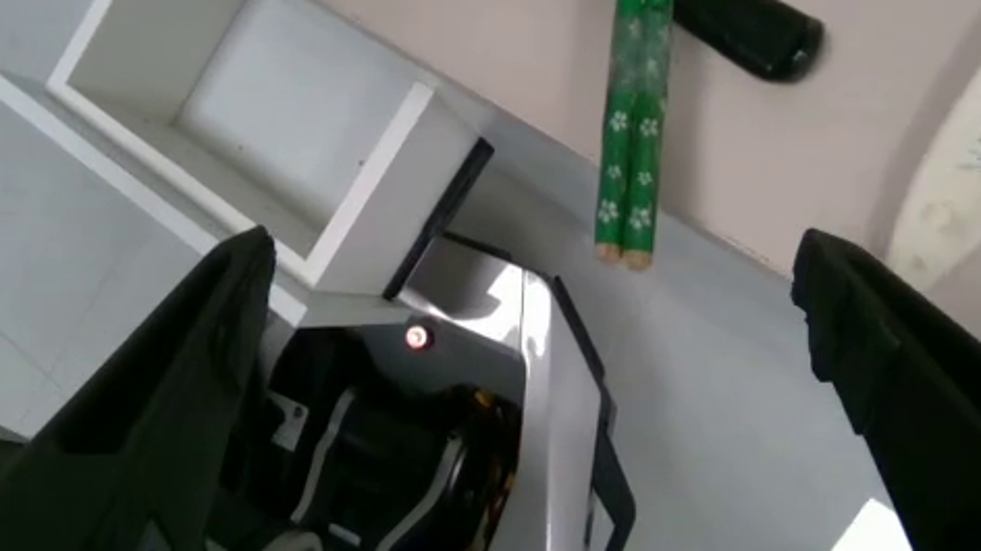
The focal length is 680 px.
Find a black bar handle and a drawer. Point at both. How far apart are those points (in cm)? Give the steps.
Black bar handle: at (755, 28), depth ≈ 17.8 cm
Drawer: at (252, 102), depth ≈ 68.6 cm
Difference in the image plane ≈ 32.6 cm
Depth difference = 68.6 - 17.8 = 50.8 cm
Distance = √(difference in the image plane² + depth difference²) = √(32.6² + 50.8²) = 60.4 cm
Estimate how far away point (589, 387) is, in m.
0.758
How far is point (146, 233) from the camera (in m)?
1.110
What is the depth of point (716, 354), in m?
0.900
